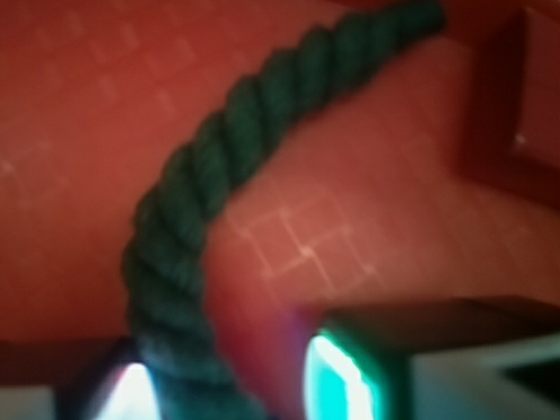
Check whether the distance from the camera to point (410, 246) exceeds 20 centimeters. no
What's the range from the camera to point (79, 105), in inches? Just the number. 2.6
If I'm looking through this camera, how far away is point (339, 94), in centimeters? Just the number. 7.2
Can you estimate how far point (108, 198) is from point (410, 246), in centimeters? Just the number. 5.5
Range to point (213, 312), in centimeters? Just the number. 6.4
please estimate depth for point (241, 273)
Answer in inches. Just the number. 2.6
